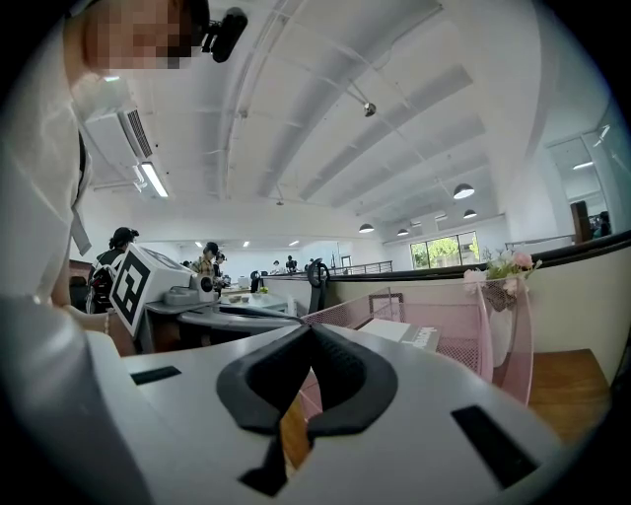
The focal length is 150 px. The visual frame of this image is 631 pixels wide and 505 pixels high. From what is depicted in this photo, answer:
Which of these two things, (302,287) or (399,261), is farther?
(399,261)

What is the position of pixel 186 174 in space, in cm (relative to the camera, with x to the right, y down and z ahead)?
(-303.2, -179.6, 265.8)

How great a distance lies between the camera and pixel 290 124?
2.246 meters

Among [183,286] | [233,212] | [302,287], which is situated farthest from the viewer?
[233,212]

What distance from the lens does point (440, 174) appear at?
333.7 centimetres

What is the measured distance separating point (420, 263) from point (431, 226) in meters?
1.590

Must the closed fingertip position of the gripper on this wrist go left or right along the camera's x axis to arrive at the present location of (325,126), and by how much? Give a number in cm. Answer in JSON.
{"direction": "right", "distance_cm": 22.5}

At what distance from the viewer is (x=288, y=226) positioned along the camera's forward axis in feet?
15.688

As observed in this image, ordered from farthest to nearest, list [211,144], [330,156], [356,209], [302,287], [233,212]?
[356,209] > [233,212] > [330,156] > [211,144] > [302,287]

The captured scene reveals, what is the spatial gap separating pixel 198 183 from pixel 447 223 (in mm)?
7994

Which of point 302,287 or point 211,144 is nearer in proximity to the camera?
point 302,287

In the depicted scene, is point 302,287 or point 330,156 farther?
point 330,156

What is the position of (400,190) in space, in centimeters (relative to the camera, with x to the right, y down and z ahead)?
(291.6, -198.9, 442.9)

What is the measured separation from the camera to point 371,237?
5953mm

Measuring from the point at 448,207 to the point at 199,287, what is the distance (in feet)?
21.751

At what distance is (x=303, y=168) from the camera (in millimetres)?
3584

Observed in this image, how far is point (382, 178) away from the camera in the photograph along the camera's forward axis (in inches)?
155.31

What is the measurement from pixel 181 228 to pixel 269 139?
3.445 metres

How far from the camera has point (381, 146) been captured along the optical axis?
2877mm

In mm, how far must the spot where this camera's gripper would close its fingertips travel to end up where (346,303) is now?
193

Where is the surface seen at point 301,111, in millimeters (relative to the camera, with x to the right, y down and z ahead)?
(-228, -2366, 2009)

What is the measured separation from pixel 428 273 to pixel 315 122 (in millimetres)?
2876

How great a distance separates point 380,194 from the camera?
15.493 ft

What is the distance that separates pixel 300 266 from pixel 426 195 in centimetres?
524.4

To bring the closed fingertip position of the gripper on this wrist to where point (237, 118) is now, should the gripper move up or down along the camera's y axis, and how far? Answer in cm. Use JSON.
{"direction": "up", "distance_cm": 202.7}

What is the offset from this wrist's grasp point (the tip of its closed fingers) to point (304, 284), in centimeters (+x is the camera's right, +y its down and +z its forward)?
(-8.9, 27.1, 124.7)

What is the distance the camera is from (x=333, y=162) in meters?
3.467
